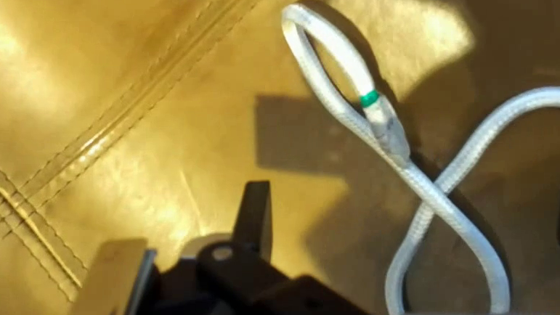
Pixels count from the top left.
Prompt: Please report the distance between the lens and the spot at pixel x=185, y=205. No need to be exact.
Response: The spot at pixel x=185, y=205 has a depth from the camera of 23 cm.

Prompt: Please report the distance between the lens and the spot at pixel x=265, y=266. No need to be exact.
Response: The spot at pixel x=265, y=266 has a depth from the camera of 11 cm.

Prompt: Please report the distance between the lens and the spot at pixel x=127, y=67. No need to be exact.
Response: The spot at pixel x=127, y=67 has a depth from the camera of 21 cm.

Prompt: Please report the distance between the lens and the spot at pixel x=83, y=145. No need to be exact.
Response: The spot at pixel x=83, y=145 has a depth from the camera of 23 cm.

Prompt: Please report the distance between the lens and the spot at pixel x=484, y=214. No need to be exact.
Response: The spot at pixel x=484, y=214 has a depth from the camera of 19 cm.

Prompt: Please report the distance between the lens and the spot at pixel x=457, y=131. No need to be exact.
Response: The spot at pixel x=457, y=131 has a depth from the camera of 19 cm.

